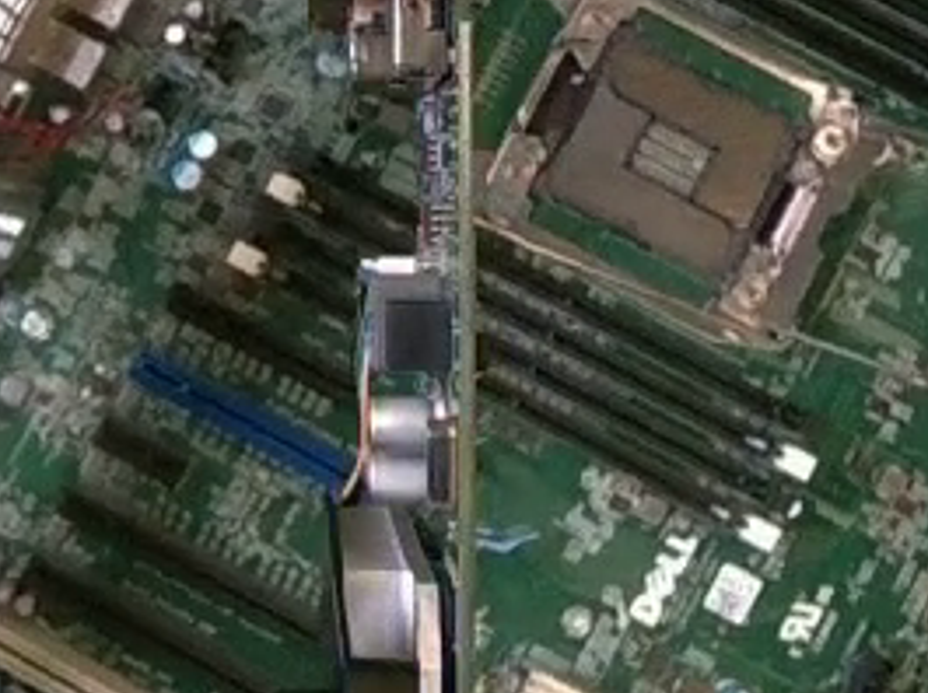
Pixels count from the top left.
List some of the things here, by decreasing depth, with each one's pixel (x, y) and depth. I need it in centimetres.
black RAM slot: [187, 302], 37.0 cm
black RAM slot: [516, 281], 36.8 cm
black RAM slot: [120, 439], 36.7 cm
blue PCIe slot: [239, 418], 36.5 cm
black RAM slot: [99, 512], 36.4 cm

